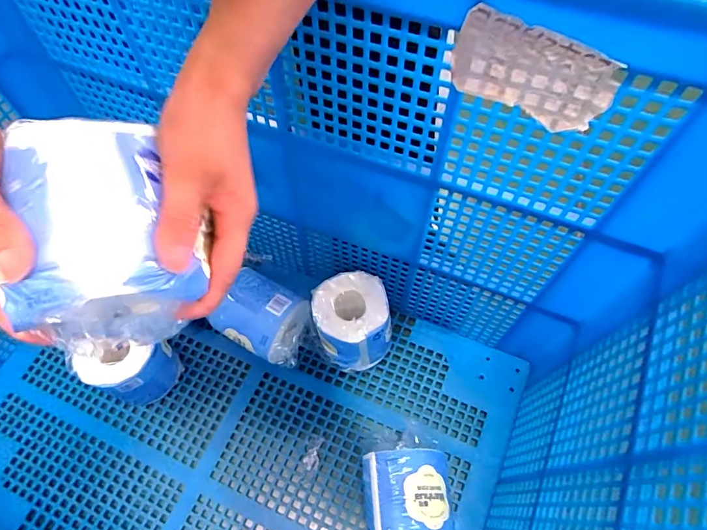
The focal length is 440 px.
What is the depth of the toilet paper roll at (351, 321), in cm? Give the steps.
Opposite edges: (351, 271), (351, 372)
Physical span ≈ 14.5 cm
Span in the image = 372 - 271 = 101 px
Distance from the camera = focal length * physical span / span in the image = 440 * 14.5 / 101 = 63.2 cm
